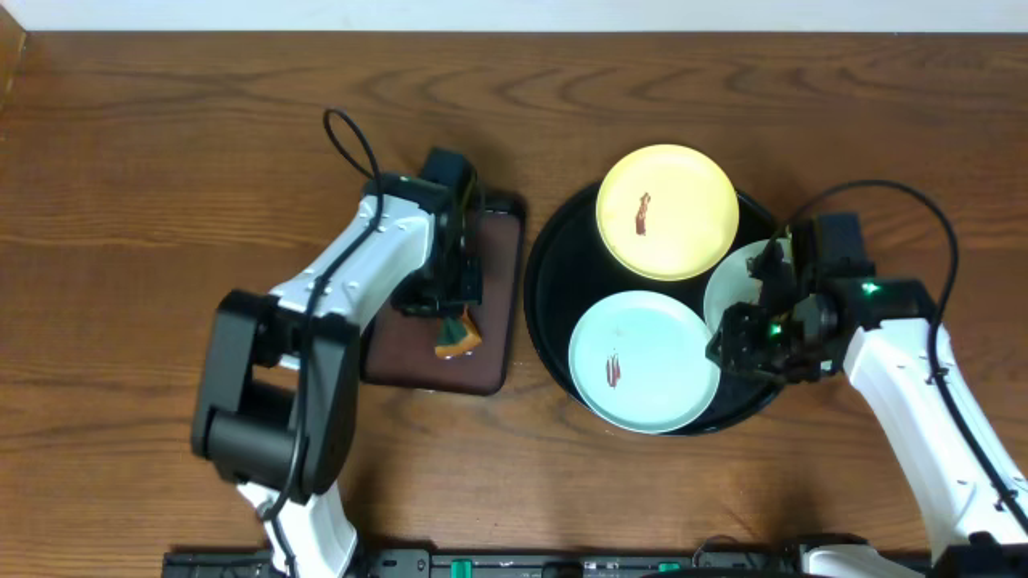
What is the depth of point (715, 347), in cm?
81.0
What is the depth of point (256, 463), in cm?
48.6
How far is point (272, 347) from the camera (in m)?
0.51
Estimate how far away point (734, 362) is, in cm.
71.8
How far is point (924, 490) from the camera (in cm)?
47.8
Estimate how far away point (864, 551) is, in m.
0.66
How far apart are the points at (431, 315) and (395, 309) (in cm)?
4.1
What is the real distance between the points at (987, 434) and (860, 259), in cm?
20.1
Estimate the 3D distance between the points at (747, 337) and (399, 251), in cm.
36.1
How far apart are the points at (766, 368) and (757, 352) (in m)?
0.02
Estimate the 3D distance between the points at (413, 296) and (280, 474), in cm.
35.0
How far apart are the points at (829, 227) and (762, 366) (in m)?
0.16
